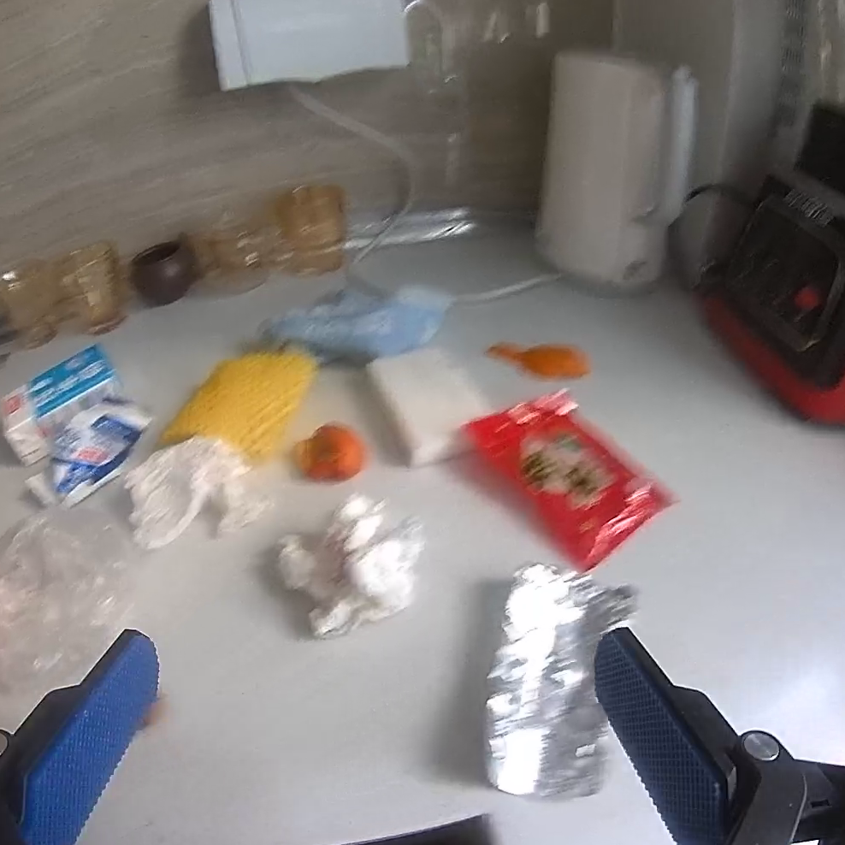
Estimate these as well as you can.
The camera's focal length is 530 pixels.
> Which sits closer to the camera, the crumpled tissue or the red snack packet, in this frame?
That's the crumpled tissue.
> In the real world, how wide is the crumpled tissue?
Around 67 mm across.
